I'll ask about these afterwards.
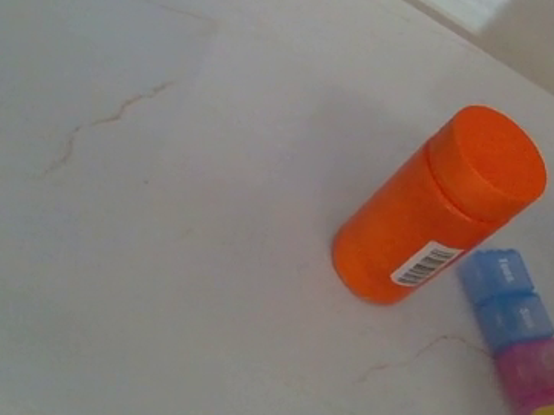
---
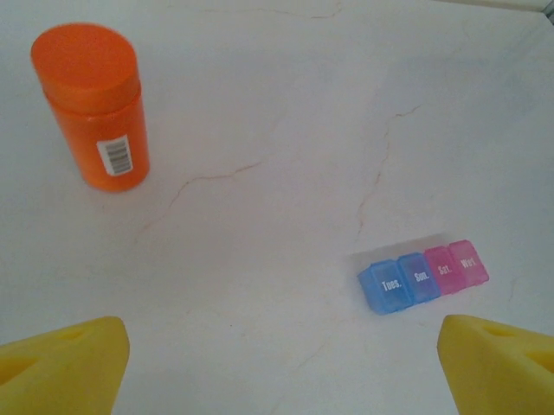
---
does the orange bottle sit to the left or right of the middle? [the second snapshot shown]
Left.

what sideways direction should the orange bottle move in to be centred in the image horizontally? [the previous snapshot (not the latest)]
Left.

